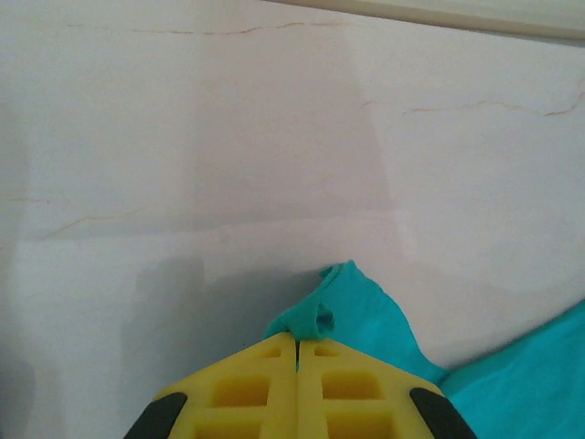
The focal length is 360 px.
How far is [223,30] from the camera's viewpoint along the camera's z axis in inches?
8.54

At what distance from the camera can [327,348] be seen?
0.268 feet

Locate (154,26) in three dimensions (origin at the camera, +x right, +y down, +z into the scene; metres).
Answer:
(-0.080, -0.110, 0.204)

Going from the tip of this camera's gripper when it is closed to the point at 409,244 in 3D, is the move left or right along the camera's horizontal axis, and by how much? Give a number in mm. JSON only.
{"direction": "right", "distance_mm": 76}

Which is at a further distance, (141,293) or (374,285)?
(374,285)

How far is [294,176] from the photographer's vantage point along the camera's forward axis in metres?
0.218

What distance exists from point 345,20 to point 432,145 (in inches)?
4.20

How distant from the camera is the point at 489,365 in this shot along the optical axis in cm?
23.9

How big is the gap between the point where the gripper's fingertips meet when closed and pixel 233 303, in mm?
109

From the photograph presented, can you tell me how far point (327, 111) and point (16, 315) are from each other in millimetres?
200

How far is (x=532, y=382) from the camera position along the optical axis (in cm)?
24.7

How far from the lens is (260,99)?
8.59 inches

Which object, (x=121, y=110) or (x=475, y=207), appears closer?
(x=121, y=110)

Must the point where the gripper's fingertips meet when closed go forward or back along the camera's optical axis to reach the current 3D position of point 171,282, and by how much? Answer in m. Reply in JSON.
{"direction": "forward", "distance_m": 0.095}

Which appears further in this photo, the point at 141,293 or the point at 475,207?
the point at 475,207

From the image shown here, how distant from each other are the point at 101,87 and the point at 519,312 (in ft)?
1.016

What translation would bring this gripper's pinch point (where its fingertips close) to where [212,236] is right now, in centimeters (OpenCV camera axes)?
(-4.6, -2.5, 10.5)

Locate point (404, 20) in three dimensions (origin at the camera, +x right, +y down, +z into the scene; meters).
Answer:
(0.084, -0.150, 0.270)

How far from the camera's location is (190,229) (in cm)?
19.5

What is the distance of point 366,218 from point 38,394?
0.195m

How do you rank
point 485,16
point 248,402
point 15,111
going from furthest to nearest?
1. point 485,16
2. point 15,111
3. point 248,402

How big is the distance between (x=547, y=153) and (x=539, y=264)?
3.70 inches

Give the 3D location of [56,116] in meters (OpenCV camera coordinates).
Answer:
(-0.121, -0.052, 0.181)

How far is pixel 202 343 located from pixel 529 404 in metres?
0.224

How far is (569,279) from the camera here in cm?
28.1

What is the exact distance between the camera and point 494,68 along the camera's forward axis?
287 millimetres

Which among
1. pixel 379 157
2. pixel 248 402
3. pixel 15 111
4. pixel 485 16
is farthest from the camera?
pixel 485 16
